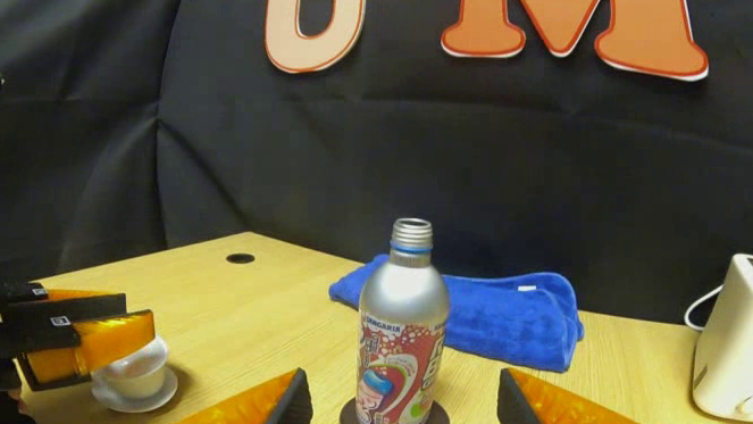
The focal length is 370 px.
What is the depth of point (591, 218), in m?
0.43
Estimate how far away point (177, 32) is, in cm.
70.3
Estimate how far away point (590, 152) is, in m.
0.40
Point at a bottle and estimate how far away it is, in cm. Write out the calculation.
Location: (406, 293)
Edges: (360, 326), (444, 329)
Size in the image = √((444 − 360)² + (329 − 326)²) = 84 px
Real size ≈ 5.2 cm
Distance from the camera = focal length × real size ÷ size in the image = 370 × 5.2 ÷ 84 = 22.9 cm
